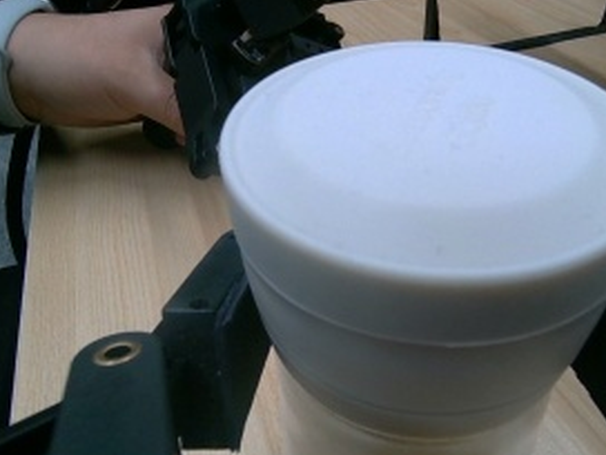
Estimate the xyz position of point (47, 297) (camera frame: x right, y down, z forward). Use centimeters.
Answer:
(-7.0, 2.0, 14.5)

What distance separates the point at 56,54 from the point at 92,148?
0.036 meters

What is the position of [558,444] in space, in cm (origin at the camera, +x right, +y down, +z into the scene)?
(5.7, 4.9, 10.2)

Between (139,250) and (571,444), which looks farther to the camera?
(139,250)

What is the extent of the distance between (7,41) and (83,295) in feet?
0.343

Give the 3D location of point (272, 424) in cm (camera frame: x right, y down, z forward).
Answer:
(-0.6, 4.1, 10.4)

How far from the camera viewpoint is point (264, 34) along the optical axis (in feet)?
0.519

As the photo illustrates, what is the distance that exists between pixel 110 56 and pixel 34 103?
0.119 ft

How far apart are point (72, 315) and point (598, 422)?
0.136m

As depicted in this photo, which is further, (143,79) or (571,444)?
(143,79)

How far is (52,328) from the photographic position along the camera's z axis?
136mm

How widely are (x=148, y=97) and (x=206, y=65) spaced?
0.035 m

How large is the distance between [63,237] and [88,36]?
75mm

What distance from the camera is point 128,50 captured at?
0.181 m

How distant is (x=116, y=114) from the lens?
0.629ft

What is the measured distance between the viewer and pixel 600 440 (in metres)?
0.102

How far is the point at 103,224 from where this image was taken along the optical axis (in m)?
0.168

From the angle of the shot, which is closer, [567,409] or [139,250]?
[567,409]

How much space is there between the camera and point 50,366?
127mm

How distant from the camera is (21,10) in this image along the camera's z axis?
0.190 meters

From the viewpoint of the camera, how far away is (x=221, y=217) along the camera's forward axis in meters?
0.168
